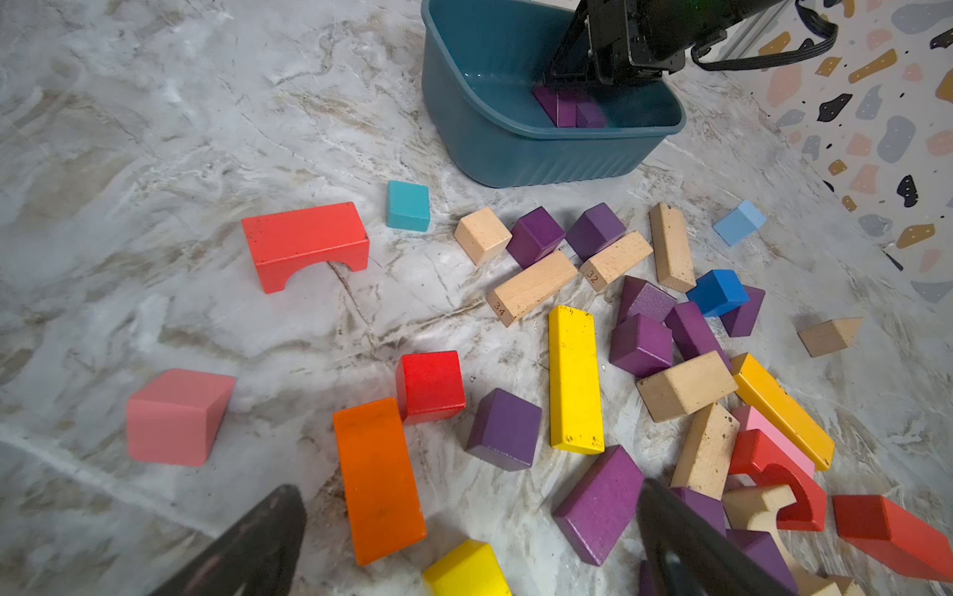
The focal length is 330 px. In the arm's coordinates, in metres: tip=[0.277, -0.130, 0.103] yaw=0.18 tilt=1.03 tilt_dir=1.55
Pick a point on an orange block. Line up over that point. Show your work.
Orange block: pixel (385, 514)
Going straight down, the gripper lands at: (428, 501)
Offset right in the picture ≈ -0.018 m
Offset up in the picture ≈ -0.004 m
Picture right, in the arm's axes = (cos(yaw), sin(yaw)) = (cos(0.18), sin(0.18)) = (0.984, 0.179)
Picture up, in the arm's axes = (-sin(yaw), cos(yaw)) = (-0.179, 0.984)
Move = offset right * picture right + offset up * picture up = -0.018 * (0.984, 0.179) + (-0.004) * (-0.179, 0.984) = (-0.017, -0.007) m
Goal = tip + move = (0.277, -0.130) + (-0.017, -0.007) = (0.260, -0.137) m
Distance to move = sqrt((-0.017)^2 + (-0.007)^2) = 0.018 m
Lined up already (within 0.02 m)? 0.018 < 0.02, so yes
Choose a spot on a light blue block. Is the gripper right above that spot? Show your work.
Light blue block: pixel (408, 197)
Going straight down, the gripper lands at: (428, 501)
Offset right in the picture ≈ -0.025 m
Offset up in the picture ≈ 0.171 m
Picture right, in the arm's axes = (cos(yaw), sin(yaw)) = (cos(0.18), sin(0.18)) = (0.984, 0.179)
Picture up, in the arm's axes = (-sin(yaw), cos(yaw)) = (-0.179, 0.984)
Move = offset right * picture right + offset up * picture up = -0.025 * (0.984, 0.179) + 0.171 * (-0.179, 0.984) = (-0.055, 0.164) m
Goal = tip + move = (0.277, -0.130) + (-0.055, 0.164) = (0.222, 0.034) m
Distance to move = sqrt((-0.055)^2 + 0.164^2) = 0.173 m
Lined up (within 0.02 m)? 0.173 >= 0.02, so no
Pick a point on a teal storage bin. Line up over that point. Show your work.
Teal storage bin: pixel (491, 40)
Going straight down, the gripper lands at: (428, 501)
Offset right in the picture ≈ 0.032 m
Offset up in the picture ≈ 0.362 m
Picture right, in the arm's axes = (cos(yaw), sin(yaw)) = (cos(0.18), sin(0.18)) = (0.984, 0.179)
Picture up, in the arm's axes = (-sin(yaw), cos(yaw)) = (-0.179, 0.984)
Move = offset right * picture right + offset up * picture up = 0.032 * (0.984, 0.179) + 0.362 * (-0.179, 0.984) = (-0.033, 0.362) m
Goal = tip + move = (0.277, -0.130) + (-0.033, 0.362) = (0.244, 0.232) m
Distance to move = sqrt((-0.033)^2 + 0.362^2) = 0.364 m
Lined up already (within 0.02 m)? 0.364 >= 0.02, so no
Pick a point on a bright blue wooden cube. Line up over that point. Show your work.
Bright blue wooden cube: pixel (719, 294)
Going straight down, the gripper lands at: (428, 501)
Offset right in the picture ≈ 0.236 m
Offset up in the picture ≈ 0.143 m
Picture right, in the arm's axes = (cos(yaw), sin(yaw)) = (cos(0.18), sin(0.18)) = (0.984, 0.179)
Picture up, in the arm's axes = (-sin(yaw), cos(yaw)) = (-0.179, 0.984)
Move = offset right * picture right + offset up * picture up = 0.236 * (0.984, 0.179) + 0.143 * (-0.179, 0.984) = (0.207, 0.183) m
Goal = tip + move = (0.277, -0.130) + (0.207, 0.183) = (0.484, 0.053) m
Distance to move = sqrt(0.207^2 + 0.183^2) = 0.276 m
Lined up already (within 0.02 m)? 0.276 >= 0.02, so no
